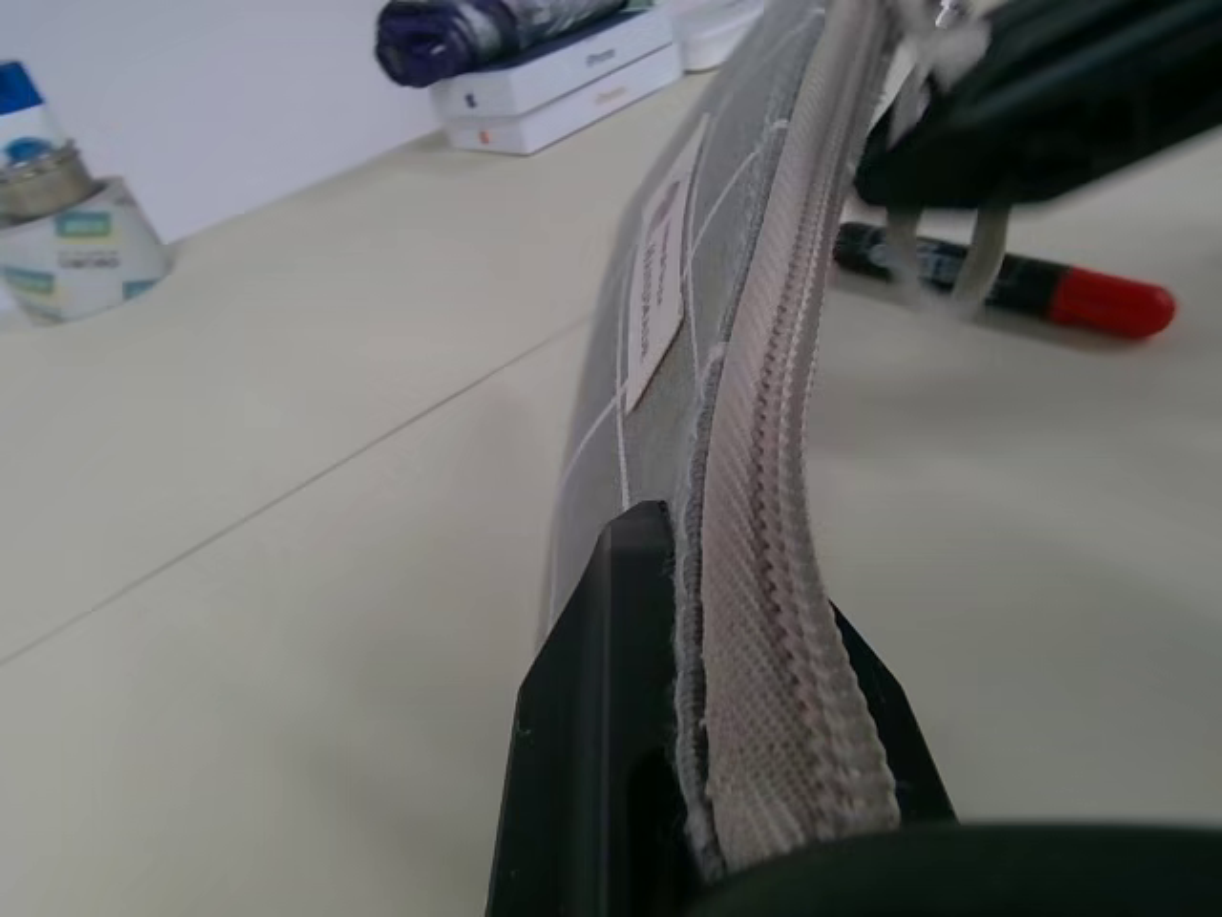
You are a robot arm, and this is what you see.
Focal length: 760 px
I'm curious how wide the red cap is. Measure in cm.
Around 1.8 centimeters
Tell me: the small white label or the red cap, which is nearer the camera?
The small white label
